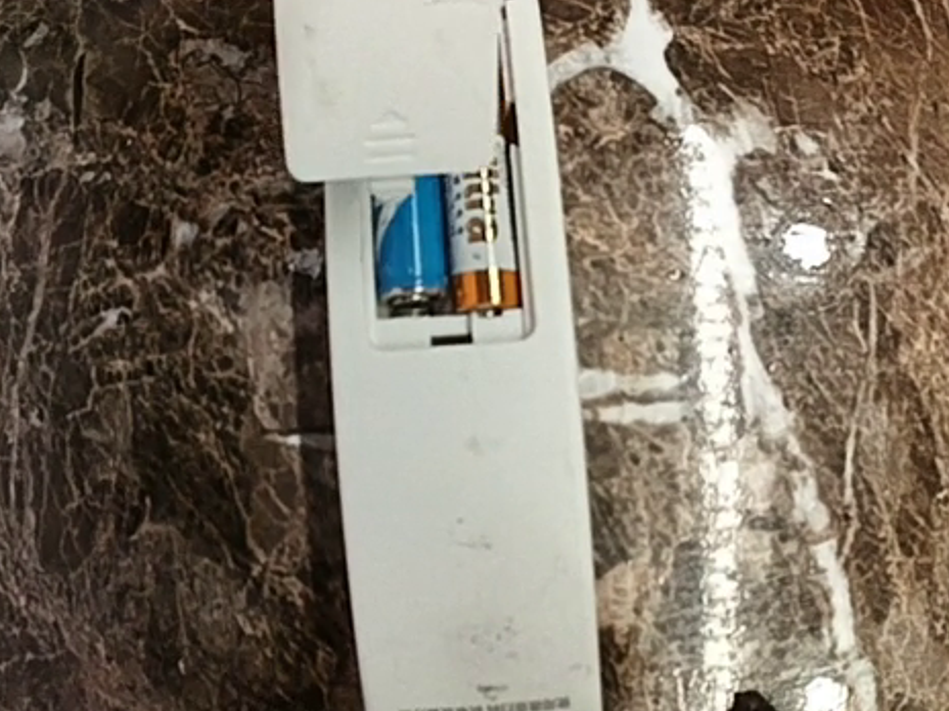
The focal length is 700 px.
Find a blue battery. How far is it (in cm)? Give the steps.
Pixel: (410, 233)
Edge pixels: (408, 193), (414, 314)
Size in pixels = sqrt((414 - 408)^2 + (314 - 193)^2) = 121 px
Physical size ≈ 1.8 cm
Depth = focal length * physical size / size in pixels = 700 * 1.8 / 121 = 10.4 cm
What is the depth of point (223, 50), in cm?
12.1
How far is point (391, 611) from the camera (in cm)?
9.4
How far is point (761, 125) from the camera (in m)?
0.127
